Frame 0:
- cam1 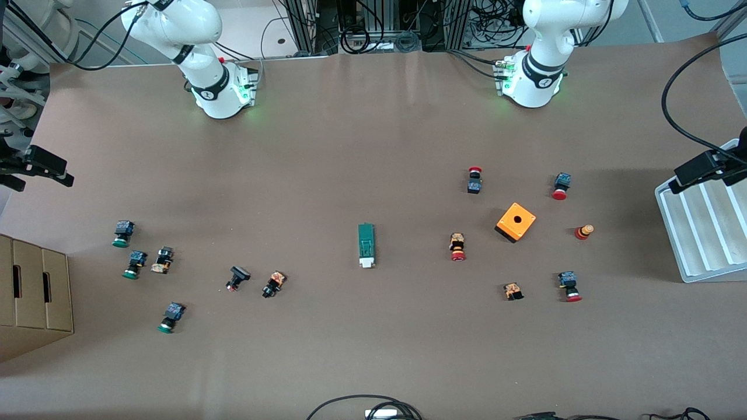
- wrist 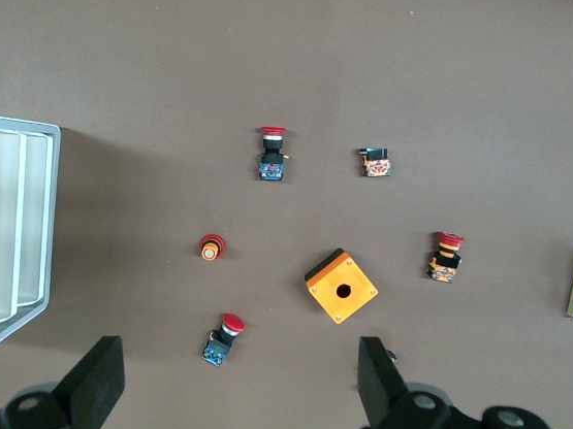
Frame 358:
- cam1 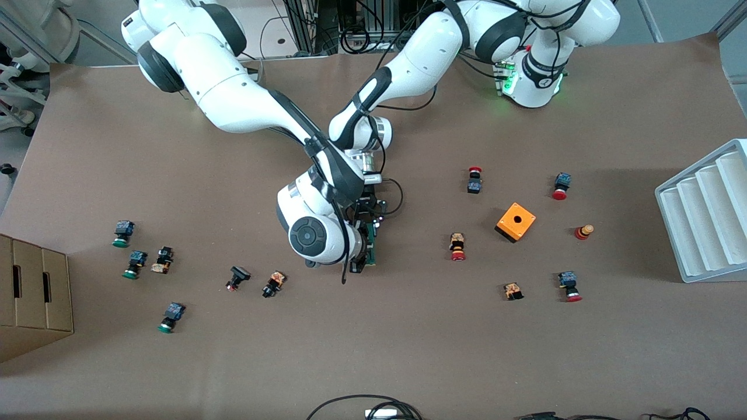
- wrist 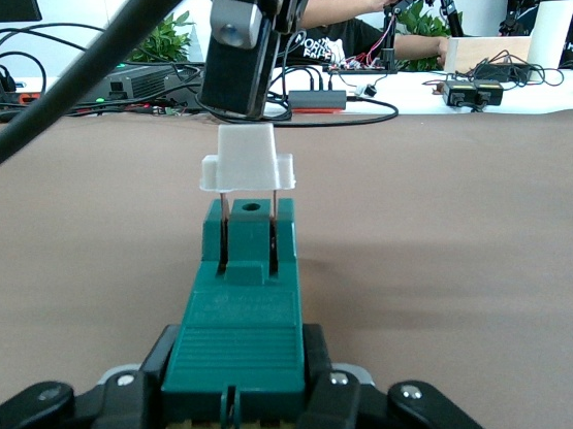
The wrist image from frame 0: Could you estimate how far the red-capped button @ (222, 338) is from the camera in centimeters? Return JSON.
{"result_cm": 62.8}
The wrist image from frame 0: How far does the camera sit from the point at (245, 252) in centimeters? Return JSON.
{"result_cm": 63.1}
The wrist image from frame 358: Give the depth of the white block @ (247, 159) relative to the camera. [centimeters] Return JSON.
{"result_cm": 16.2}
